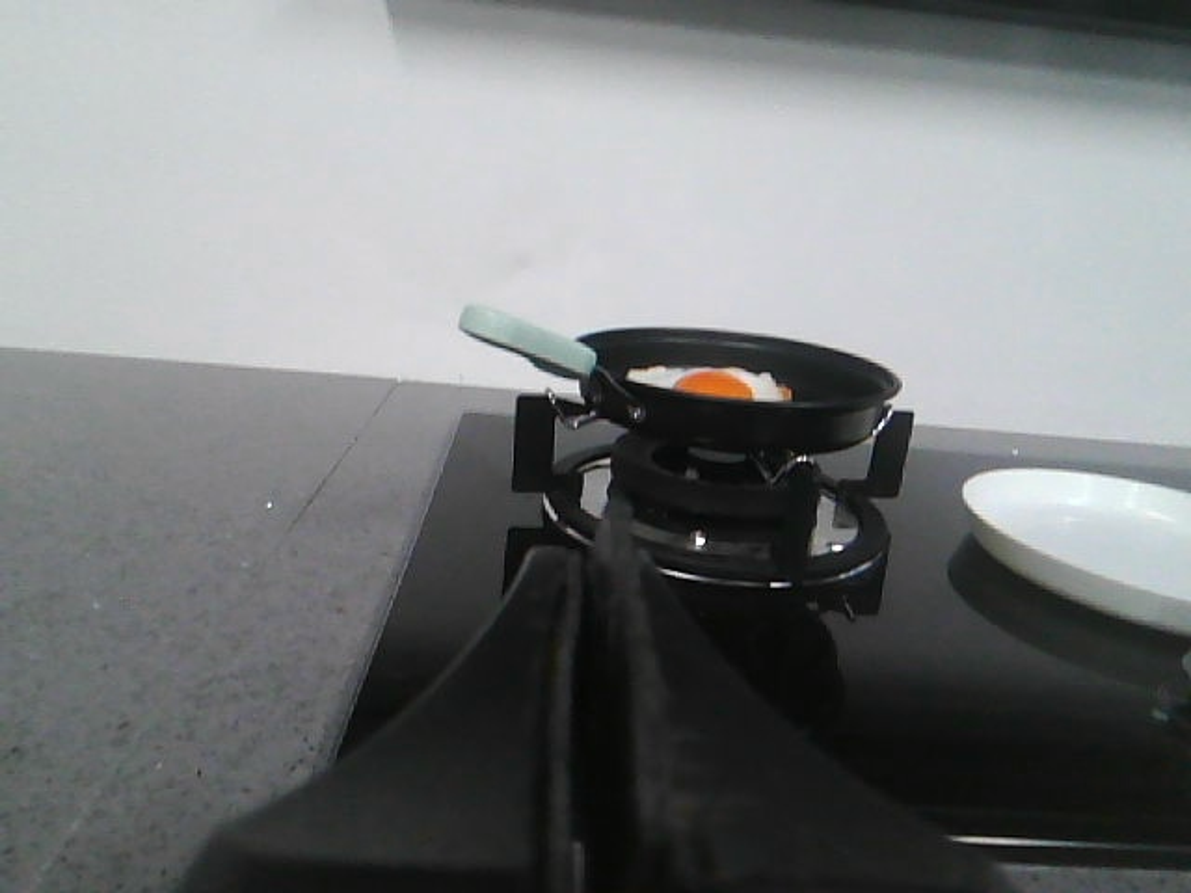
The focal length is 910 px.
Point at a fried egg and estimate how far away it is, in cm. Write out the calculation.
Position in the image: (734, 382)
Opposite edges: (628, 373), (787, 387)
Span in pixels = √((787 - 628)² + (387 - 373)²) = 160 px
Physical span ≈ 8.2 cm
Distance from the camera = focal length × physical span / span in pixels = 910 × 8.2 / 160 = 46.6 cm
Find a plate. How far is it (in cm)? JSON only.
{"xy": [1102, 540], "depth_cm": 49.3}
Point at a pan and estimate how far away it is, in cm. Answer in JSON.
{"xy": [838, 410], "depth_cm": 38.8}
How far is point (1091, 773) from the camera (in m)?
0.293
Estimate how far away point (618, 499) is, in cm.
45.1
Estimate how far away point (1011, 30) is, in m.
0.686
